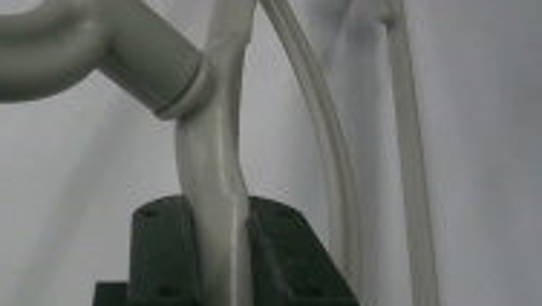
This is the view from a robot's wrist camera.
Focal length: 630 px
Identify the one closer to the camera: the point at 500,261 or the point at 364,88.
The point at 500,261.
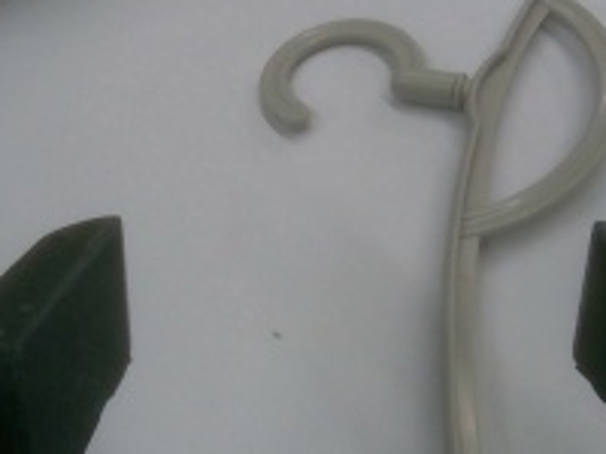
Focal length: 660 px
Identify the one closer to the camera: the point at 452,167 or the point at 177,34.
The point at 452,167.
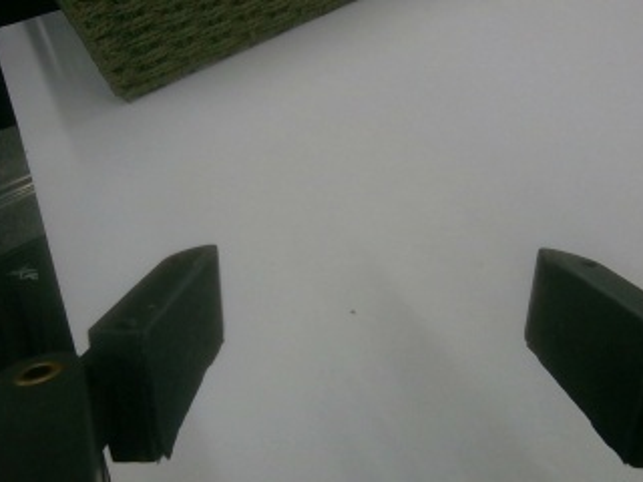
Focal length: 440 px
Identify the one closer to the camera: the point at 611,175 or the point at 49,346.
The point at 611,175.
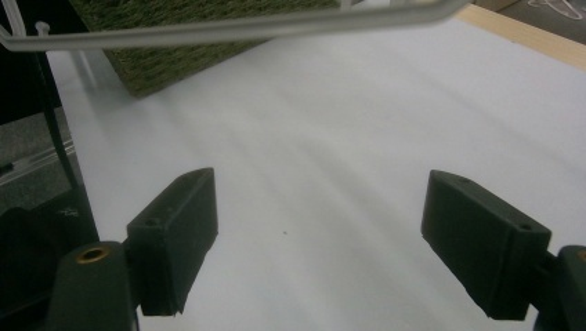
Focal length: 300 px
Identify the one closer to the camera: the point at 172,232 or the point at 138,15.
The point at 172,232.
